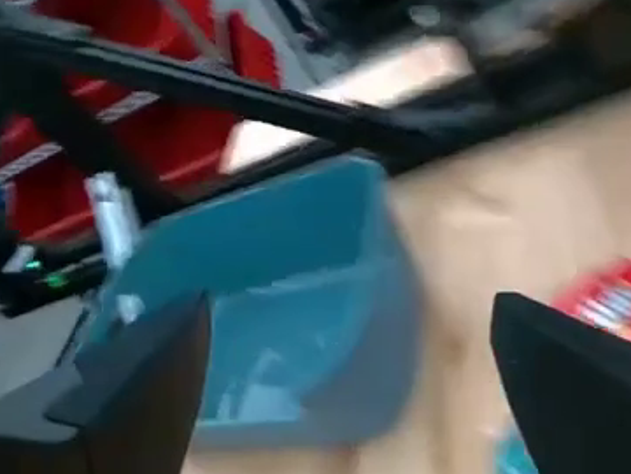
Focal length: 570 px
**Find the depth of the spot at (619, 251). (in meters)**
0.283m

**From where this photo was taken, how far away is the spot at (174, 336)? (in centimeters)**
8.4cm

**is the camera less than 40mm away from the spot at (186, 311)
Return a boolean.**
false

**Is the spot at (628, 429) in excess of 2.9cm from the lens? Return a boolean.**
true

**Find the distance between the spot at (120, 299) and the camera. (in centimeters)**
38.4cm

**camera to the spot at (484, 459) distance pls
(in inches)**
10.0in

